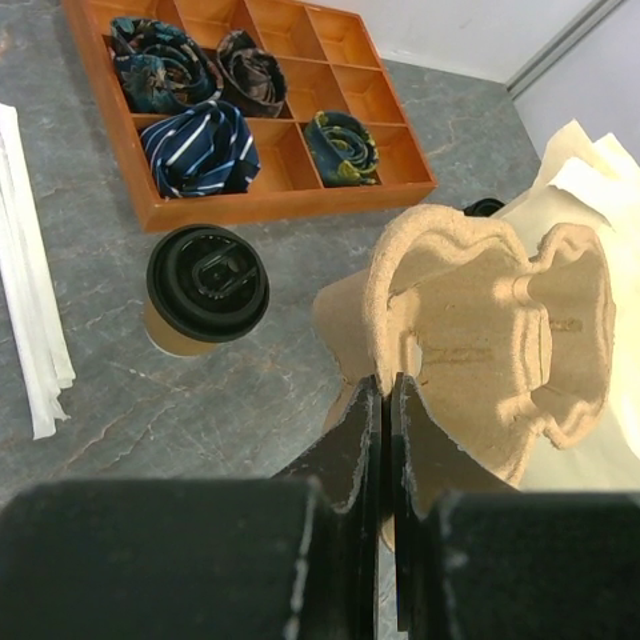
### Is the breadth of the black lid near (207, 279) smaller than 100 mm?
yes

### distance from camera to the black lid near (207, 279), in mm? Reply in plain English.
That's 370 mm.

